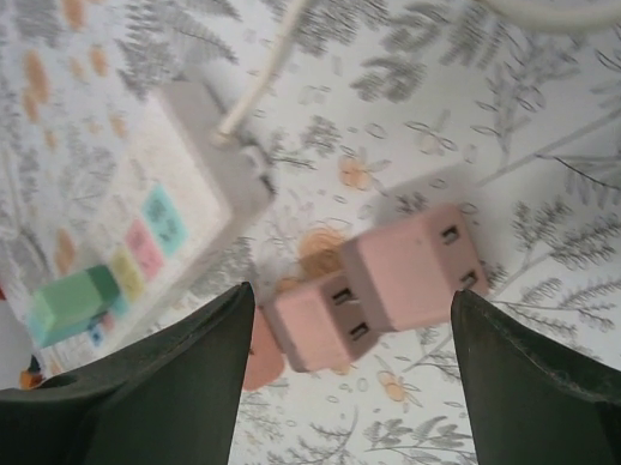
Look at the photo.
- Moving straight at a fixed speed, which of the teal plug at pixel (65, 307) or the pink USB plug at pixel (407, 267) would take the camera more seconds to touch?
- the teal plug
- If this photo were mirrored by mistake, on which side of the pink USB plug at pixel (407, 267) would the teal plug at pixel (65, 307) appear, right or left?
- right
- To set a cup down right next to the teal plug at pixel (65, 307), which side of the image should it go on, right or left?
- left
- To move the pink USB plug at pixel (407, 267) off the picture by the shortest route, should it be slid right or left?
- right
